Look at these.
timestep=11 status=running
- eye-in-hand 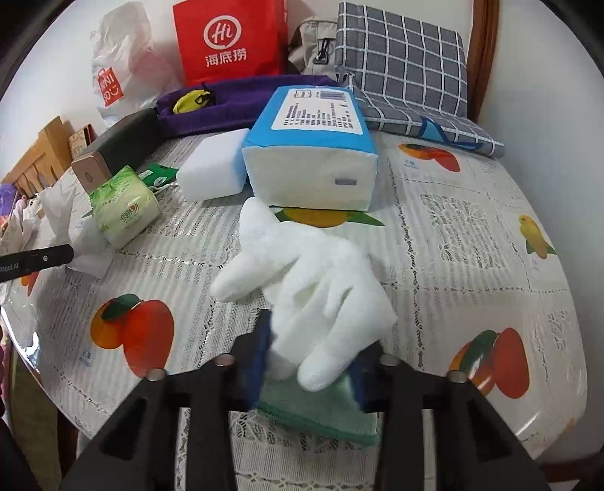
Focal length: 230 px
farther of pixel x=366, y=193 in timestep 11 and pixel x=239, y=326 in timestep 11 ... Pixel x=366, y=193 in timestep 11
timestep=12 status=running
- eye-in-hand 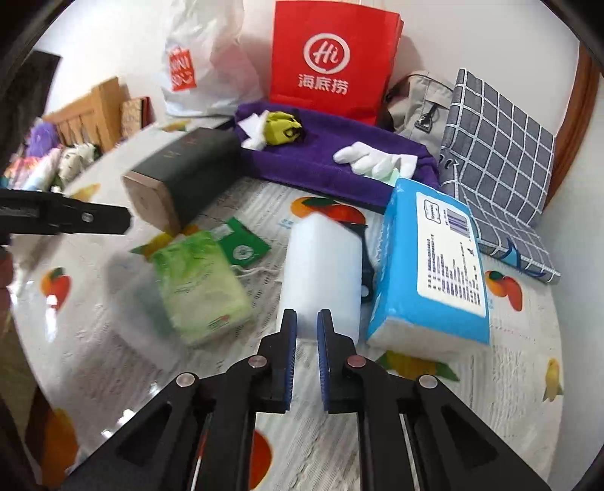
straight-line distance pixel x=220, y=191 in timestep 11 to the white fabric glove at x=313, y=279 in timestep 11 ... 4.3 inches
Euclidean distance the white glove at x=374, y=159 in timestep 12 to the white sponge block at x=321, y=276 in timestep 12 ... 8.8 inches
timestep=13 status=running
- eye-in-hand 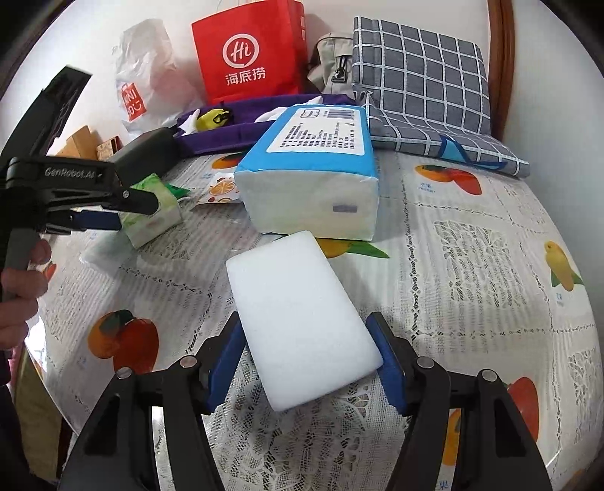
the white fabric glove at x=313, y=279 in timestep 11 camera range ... 4.2 inches
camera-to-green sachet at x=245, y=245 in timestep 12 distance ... 8.2 inches
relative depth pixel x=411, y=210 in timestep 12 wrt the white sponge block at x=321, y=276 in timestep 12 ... 1.7 inches
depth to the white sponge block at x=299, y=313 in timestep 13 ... 3.9 inches
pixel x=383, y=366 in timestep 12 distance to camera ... 6.1 inches
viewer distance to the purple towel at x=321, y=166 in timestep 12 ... 9.5 inches
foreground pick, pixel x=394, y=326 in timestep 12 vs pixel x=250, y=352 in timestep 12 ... Pixel x=394, y=326 in timestep 12
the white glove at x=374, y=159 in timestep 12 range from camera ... 11.3 inches
